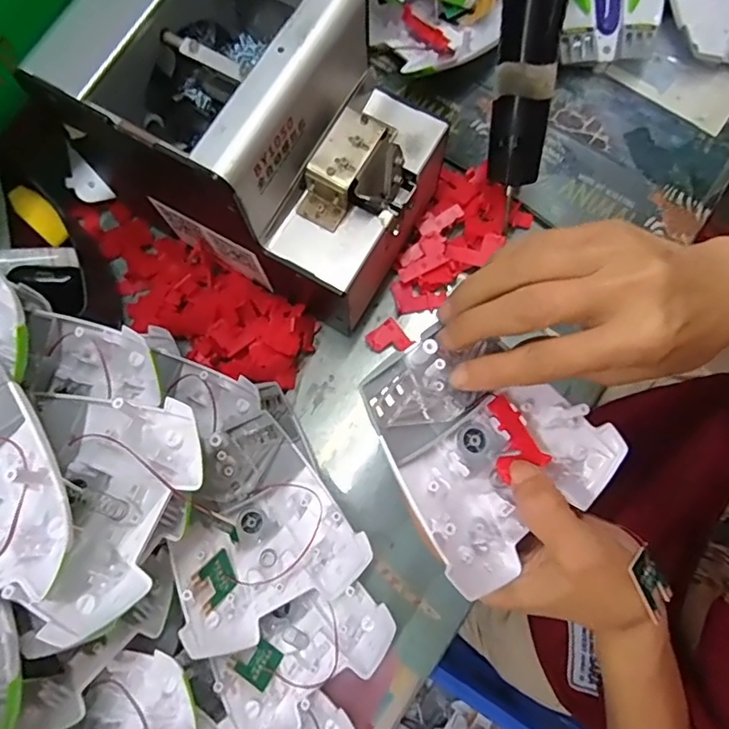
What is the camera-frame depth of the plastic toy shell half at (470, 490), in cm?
24.9
